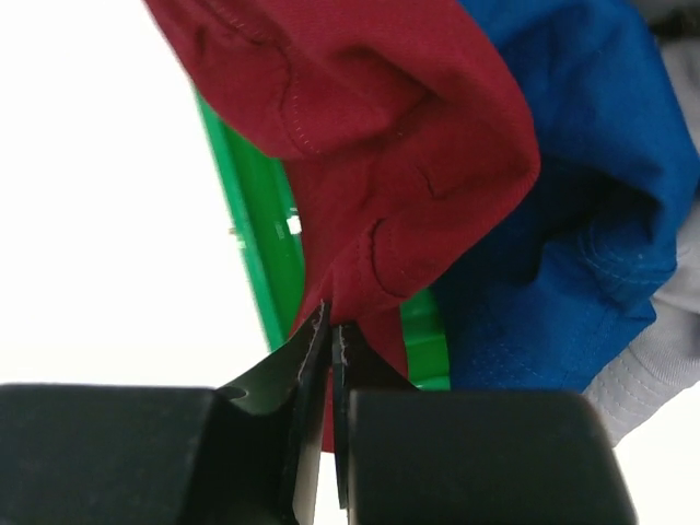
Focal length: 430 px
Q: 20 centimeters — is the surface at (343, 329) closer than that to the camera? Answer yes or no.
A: yes
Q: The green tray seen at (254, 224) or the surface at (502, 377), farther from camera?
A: The green tray seen at (254, 224) lies farther out.
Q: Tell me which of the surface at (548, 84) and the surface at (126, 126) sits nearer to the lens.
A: The surface at (548, 84) sits closer.
